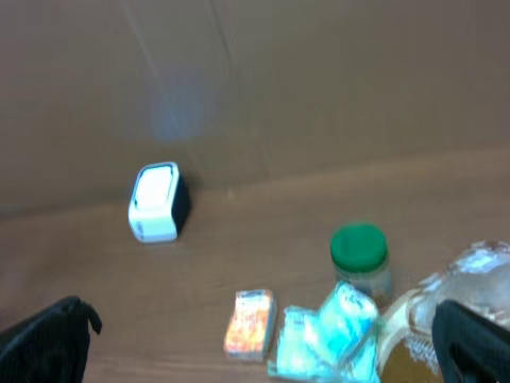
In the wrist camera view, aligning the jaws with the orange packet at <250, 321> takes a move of 2 centimetres to the left and 25 centimetres down.
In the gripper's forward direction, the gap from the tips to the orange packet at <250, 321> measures 25 centimetres.
